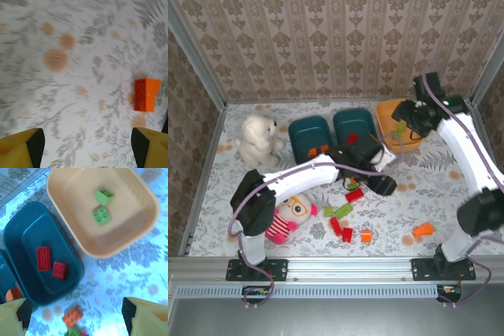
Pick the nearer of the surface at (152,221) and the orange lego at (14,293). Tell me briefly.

Should be the surface at (152,221).

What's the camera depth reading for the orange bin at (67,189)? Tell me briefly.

Looks like 360 mm.

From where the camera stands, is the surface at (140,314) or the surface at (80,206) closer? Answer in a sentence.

The surface at (140,314) is closer.

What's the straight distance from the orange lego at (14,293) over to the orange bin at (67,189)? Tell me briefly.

Around 343 mm.

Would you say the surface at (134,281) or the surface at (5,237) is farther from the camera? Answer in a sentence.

The surface at (5,237) sits farther back.

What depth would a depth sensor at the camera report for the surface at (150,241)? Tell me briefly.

Close to 302 mm.

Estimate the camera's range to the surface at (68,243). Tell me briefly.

322 mm or so.

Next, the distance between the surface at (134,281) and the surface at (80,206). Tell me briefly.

Approximately 225 mm.

